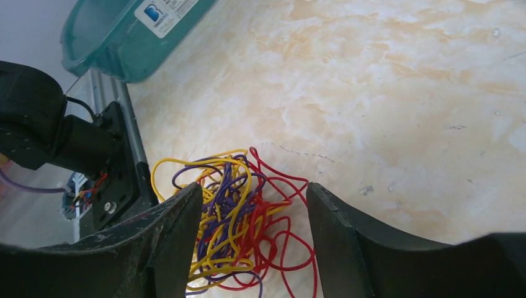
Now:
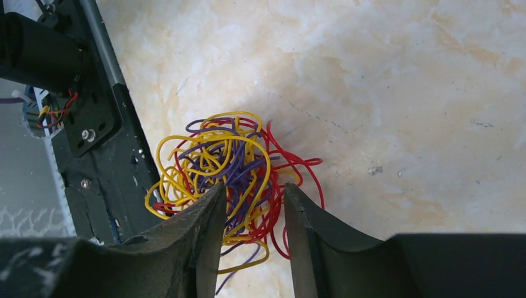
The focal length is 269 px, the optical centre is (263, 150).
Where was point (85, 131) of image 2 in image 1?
[108, 204]
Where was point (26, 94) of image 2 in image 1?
[68, 185]
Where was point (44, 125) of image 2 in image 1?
[77, 204]
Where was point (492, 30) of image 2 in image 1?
[437, 55]
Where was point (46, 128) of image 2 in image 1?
[77, 207]
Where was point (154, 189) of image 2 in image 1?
hidden
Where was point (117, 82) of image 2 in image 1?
[140, 160]
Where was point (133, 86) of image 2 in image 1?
[152, 161]
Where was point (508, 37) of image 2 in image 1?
[452, 57]
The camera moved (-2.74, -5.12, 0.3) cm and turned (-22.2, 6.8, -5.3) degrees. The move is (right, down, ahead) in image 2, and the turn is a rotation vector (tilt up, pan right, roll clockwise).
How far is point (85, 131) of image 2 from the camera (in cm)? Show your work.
Match in image 1: (108, 204)
Lens distortion: small
Corrected for the turn = (108, 204) rotated by (22.2, -6.8, 5.3) degrees = (61, 81)
Parallax in y = 81 - 131 = -50 px
Pixels from centre = 81 - 150 = -69 px
Depth = (focal length * move down - pixels from centre * move ahead) / parallax = (269 * (-5.12) - (-69) * 0.3) / (-50) = (-1377.28 - (-20.7)) / (-50) = -1356.58 / (-50) = 27.1 cm
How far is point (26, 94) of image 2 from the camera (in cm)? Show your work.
Match in image 1: (68, 185)
Lens distortion: small
Corrected for the turn = (68, 185) rotated by (22.2, -6.8, 5.3) degrees = (7, 54)
Parallax in y = 54 - 94 = -40 px
Pixels from centre = 54 - 150 = -96 px
Depth = (focal length * move down - pixels from centre * move ahead) / parallax = (269 * (-5.12) - (-96) * 0.3) / (-40) = (-1377.28 - (-28.8)) / (-40) = -1348.48 / (-40) = 33.7 cm
